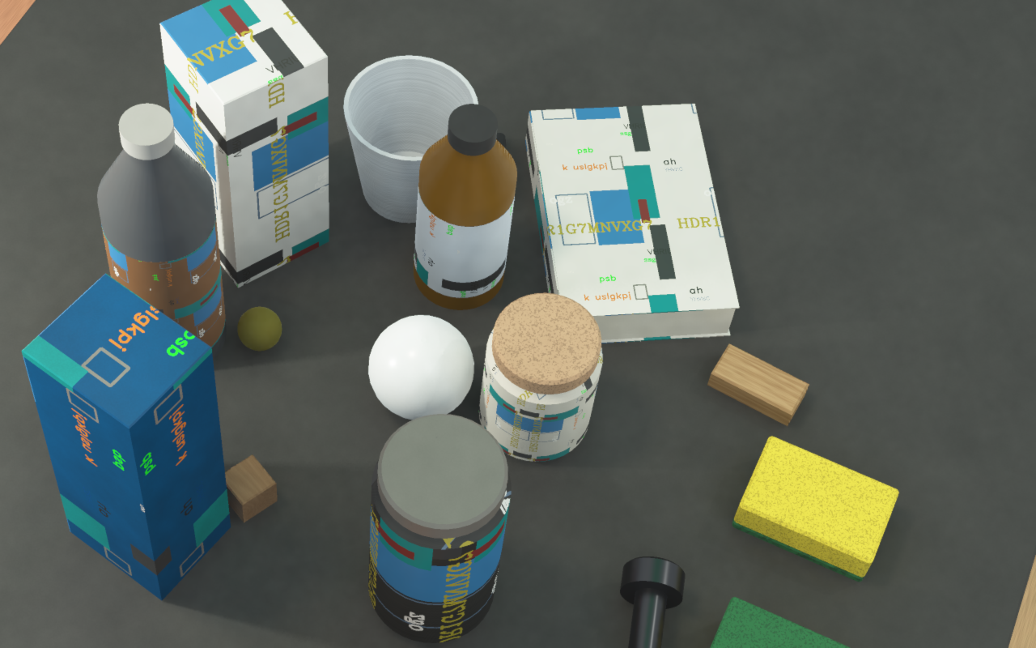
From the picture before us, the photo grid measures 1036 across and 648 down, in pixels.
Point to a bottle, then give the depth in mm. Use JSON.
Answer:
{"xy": [464, 212], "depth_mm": 1149}

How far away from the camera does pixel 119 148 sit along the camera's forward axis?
4.235 ft

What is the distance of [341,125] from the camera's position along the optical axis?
1.32m

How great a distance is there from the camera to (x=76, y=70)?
132.5 centimetres

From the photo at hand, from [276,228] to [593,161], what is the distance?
225 mm

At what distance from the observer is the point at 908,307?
50.09 inches

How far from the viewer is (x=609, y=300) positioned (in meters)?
1.21

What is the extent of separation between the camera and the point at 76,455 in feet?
3.34

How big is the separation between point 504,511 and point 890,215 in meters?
0.44

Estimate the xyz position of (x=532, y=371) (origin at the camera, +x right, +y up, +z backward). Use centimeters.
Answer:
(0.9, -2.8, -110.5)

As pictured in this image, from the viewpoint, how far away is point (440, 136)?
1.28 meters

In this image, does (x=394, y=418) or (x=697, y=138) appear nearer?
(x=394, y=418)

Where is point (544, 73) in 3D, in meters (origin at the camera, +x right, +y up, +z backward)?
(0.019, 0.183, -1.359)

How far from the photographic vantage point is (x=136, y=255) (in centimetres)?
108.5

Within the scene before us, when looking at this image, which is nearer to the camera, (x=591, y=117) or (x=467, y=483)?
(x=467, y=483)

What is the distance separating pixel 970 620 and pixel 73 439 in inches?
21.75

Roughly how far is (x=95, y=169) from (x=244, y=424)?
0.749 ft
